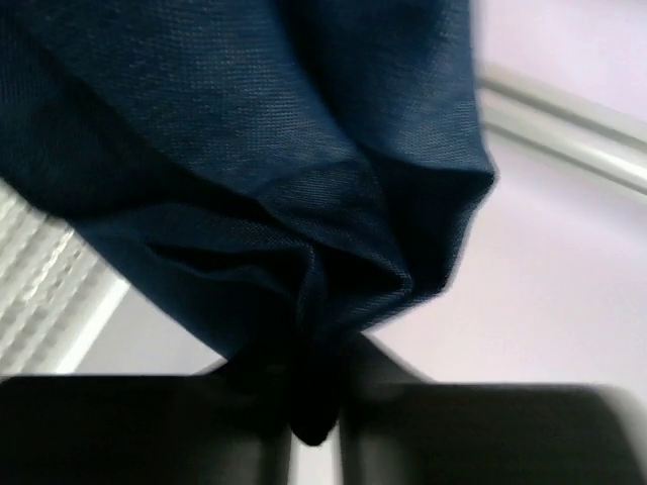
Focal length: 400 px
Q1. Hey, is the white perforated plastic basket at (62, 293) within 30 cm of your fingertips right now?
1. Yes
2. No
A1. 1. Yes

